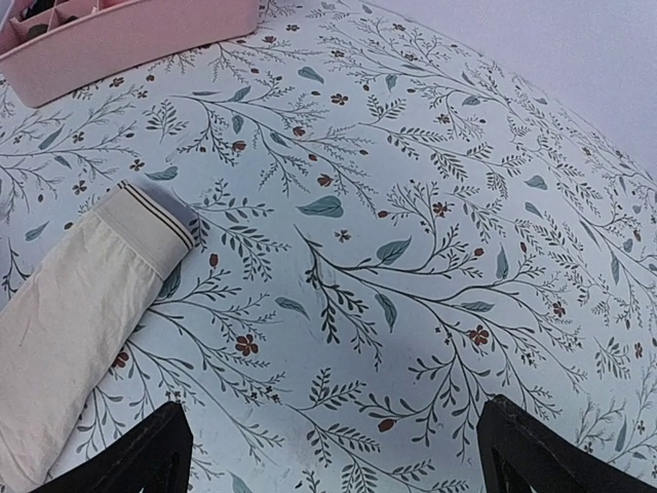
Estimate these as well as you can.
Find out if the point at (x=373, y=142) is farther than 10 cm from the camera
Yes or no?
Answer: Yes.
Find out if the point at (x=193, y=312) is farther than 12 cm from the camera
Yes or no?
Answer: Yes.
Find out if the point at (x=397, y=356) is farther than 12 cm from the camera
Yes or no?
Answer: Yes.
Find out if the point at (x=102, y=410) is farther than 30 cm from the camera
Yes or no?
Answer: No.
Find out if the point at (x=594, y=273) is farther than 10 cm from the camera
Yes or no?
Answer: Yes.
